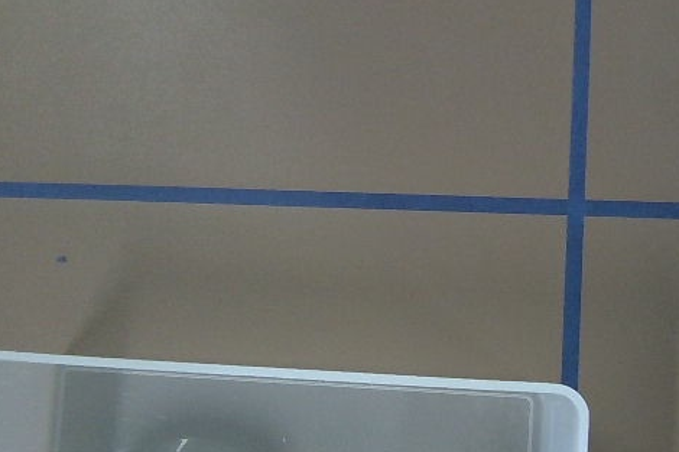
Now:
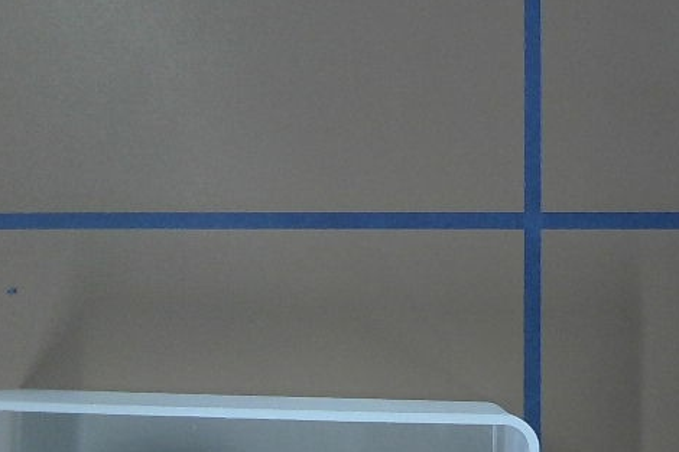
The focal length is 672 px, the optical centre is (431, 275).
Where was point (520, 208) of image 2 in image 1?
[564, 195]
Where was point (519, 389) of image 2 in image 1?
[557, 371]
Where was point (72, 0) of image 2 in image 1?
out of view
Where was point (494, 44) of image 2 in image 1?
[543, 36]
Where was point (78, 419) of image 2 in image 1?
[123, 379]
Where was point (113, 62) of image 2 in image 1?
[172, 41]
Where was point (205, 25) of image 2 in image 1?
[263, 8]
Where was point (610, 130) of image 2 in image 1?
[654, 123]
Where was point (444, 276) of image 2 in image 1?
[487, 258]
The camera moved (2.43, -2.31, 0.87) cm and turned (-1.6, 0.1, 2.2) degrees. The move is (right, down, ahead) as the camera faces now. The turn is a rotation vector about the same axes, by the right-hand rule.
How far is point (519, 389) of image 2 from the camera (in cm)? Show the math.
Match in image 1: (557, 371)
Lens distortion: small
Without the rotation = (557, 371) rotated by (1.6, -0.1, -2.2) degrees = (559, 347)
Parallax in y = 347 - 389 = -42 px
Pixels from centre = 347 - 275 = 72 px
Depth = (focal length * move down - pixels from centre * move ahead) / parallax = (672 * (-2.31) - 72 * 0.87) / (-42) = (-1552.32 - 62.64) / (-42) = -1614.96 / (-42) = 38.5 cm
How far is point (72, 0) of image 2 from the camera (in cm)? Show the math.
Match in image 1: out of view, so can't triangulate
Estimated depth ~ 41.9 cm
